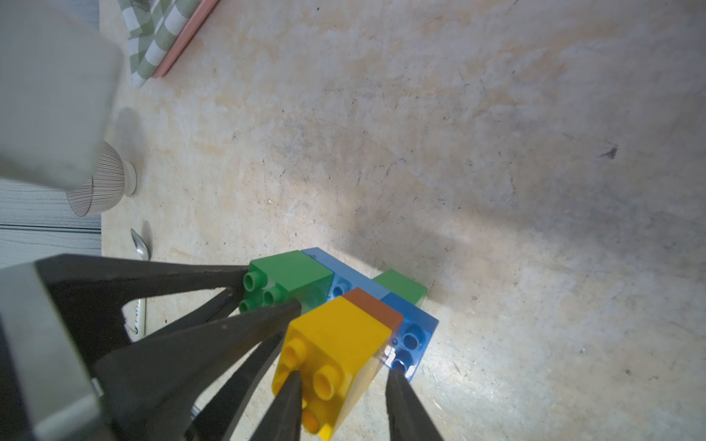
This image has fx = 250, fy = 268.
Operator: the yellow brick located at (335, 332) relative to the jaws, all three axes please
Report lengths in centimetres.
Robot: The yellow brick located at (335, 332) is 0.5 cm to the left, 1.7 cm up and 0.4 cm forward.
